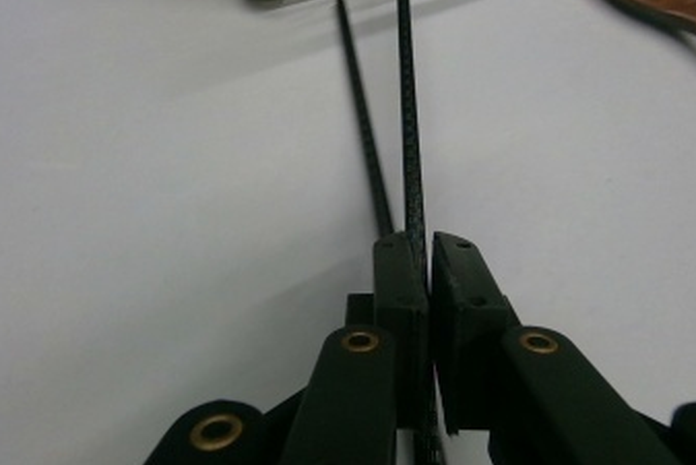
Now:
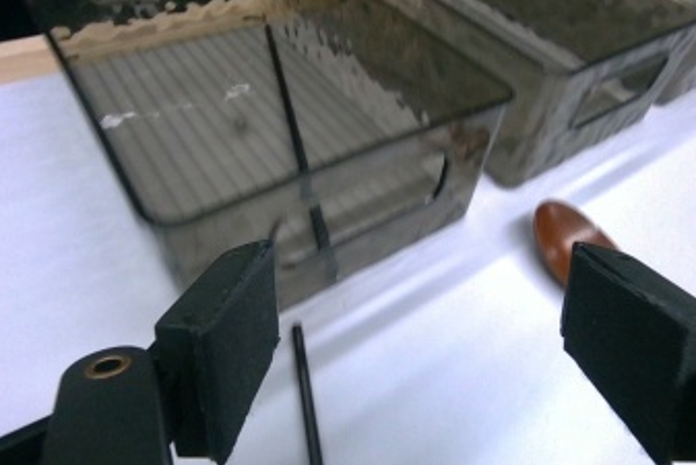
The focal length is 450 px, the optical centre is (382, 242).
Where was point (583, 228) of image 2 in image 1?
out of view
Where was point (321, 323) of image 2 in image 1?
[368, 5]
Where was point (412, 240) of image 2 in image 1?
out of view
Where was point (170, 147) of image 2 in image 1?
out of view
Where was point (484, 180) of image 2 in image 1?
out of view
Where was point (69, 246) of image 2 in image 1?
out of view
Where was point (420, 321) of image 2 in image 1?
[467, 12]
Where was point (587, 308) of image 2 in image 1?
on the gripper
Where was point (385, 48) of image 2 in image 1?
out of view
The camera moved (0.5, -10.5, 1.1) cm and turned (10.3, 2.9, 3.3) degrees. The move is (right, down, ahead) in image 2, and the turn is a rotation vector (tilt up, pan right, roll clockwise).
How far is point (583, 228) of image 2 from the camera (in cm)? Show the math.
In image 1: out of view, so can't triangulate
Depth ≈ 23.4 cm
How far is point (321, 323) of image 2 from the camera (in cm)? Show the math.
In image 1: (368, 5)
Lens distortion: small
Without the rotation = (368, 5) rotated by (-10.3, -2.9, -3.3) degrees = (336, 101)
Parallax in y = 101 − 323 = -222 px
Pixels from centre = 101 − 242 = -141 px
Depth = (focal length × move down − pixels from centre × move ahead) / parallax = (450 × (-10.5) − (-141) × 1.1) / (-222) = (-4725 − (-155.1)) / (-222) = -4569.9 / (-222) = 20.6 cm
